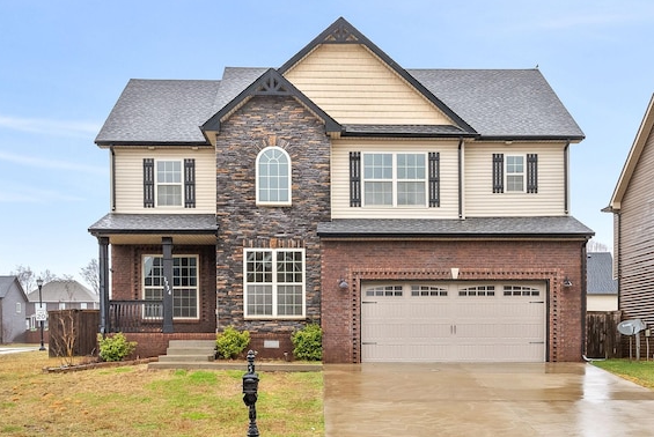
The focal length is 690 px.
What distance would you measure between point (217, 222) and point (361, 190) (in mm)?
4216

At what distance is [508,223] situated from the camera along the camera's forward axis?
19794mm

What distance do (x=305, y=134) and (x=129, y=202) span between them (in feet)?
19.3

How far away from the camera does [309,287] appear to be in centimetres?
1932

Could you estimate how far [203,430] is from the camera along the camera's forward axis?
10.8 m

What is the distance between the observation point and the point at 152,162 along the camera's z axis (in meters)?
21.0

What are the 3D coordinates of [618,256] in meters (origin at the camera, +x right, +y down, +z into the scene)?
(11.28, 1.45, 26.78)

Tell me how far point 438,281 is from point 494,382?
4.27 meters

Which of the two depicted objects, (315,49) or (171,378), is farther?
(315,49)

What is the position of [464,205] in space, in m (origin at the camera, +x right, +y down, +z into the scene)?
(4.03, -0.39, 20.24)

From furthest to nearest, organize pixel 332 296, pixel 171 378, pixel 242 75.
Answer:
pixel 242 75 → pixel 332 296 → pixel 171 378

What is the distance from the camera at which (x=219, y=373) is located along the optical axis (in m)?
16.3

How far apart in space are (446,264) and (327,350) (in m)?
4.06

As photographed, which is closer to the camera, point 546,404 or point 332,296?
point 546,404

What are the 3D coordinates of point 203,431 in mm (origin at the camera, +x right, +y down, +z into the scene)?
(-1914, 3299, 10714)

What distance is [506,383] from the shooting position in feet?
50.6

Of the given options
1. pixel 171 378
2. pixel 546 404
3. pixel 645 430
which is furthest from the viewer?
pixel 171 378

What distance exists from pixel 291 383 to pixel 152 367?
396cm

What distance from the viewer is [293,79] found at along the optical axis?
798 inches

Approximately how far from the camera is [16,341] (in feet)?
215

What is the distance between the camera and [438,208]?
20.0m

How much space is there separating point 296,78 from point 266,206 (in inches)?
156

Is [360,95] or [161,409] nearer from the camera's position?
[161,409]
